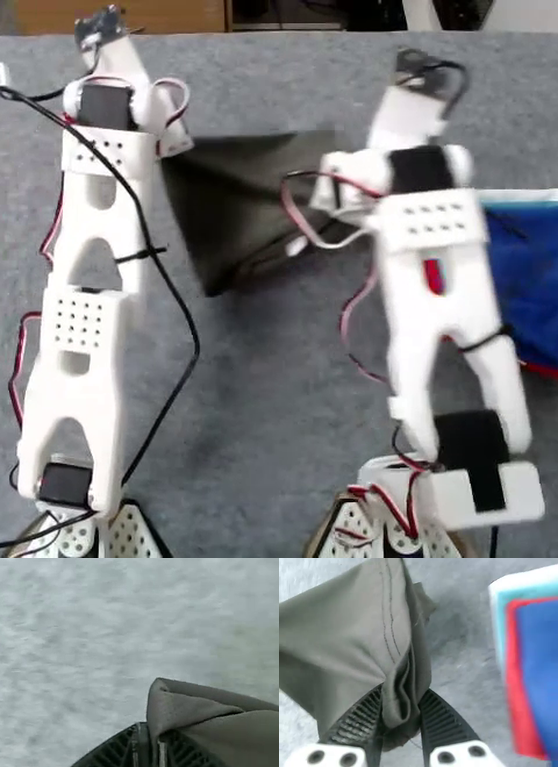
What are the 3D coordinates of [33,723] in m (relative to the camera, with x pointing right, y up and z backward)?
(-0.065, -0.038, -0.213)

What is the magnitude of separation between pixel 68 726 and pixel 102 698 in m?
0.027

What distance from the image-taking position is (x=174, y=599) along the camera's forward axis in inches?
8.70

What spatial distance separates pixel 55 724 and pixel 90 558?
0.106m

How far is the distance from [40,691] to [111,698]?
0.141 ft

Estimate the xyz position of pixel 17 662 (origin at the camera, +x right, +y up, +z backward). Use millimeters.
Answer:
(-73, 0, -211)

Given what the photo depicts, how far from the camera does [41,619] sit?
8.38 inches

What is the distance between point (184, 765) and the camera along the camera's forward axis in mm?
100

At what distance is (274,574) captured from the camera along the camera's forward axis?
229mm

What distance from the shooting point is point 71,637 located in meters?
0.215

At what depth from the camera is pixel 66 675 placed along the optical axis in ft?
0.704

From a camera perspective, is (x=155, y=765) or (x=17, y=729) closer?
(x=155, y=765)

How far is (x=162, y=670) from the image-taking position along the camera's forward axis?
221 millimetres

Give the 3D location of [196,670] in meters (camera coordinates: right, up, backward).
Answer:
(0.038, -0.006, -0.223)

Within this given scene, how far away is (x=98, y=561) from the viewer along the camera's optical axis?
216 millimetres

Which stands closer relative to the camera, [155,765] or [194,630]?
[155,765]

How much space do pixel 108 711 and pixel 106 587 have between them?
0.079m

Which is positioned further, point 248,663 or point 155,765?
point 248,663

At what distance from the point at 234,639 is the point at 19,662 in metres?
0.138

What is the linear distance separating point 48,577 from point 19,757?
0.367 feet

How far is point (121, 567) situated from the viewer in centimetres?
21.8
